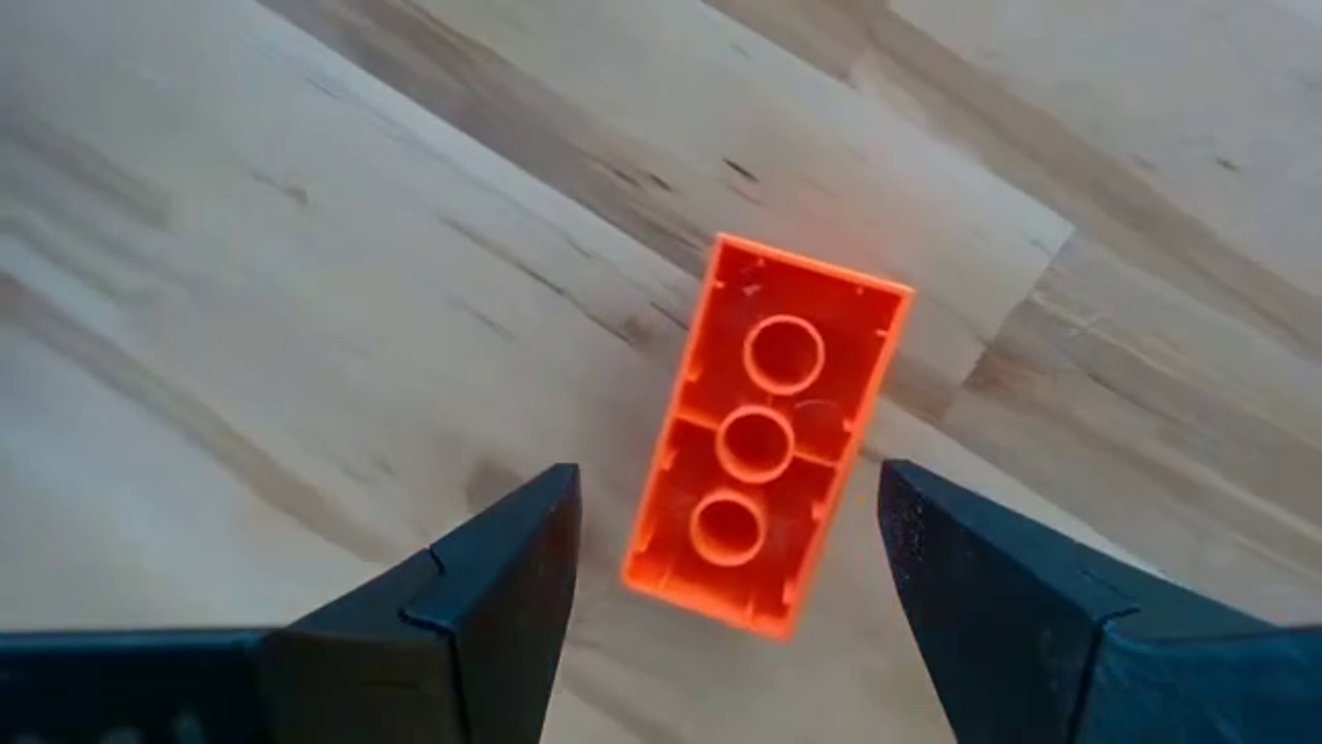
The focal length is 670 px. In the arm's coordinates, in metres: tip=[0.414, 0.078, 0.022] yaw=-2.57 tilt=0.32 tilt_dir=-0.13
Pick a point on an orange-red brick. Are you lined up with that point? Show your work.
Orange-red brick: at (769, 466)
Where the gripper would land: (741, 480)
Error right in the image ≈ 0.004 m
Error up in the image ≈ 0.003 m
Image right, in the arm's axes = (cos(yaw), sin(yaw)) = (cos(-2.57), sin(-2.57)) = (-0.841, -0.541)
Image up, in the arm's axes = (-sin(yaw), cos(yaw)) = (0.541, -0.841)
Move = error right · image right + error up · image up = 0.004 · (-0.841, -0.541) + 0.003 · (0.541, -0.841) = (-0.002, -0.005) m
Goal = tip + move = (0.414, 0.078) + (-0.002, -0.005) = (0.412, 0.073) m
Distance to move = √((-0.002)² + (-0.005)²) = 0.005 m
Lined up (within 0.02 m)? 0.005 < 0.02, so yes
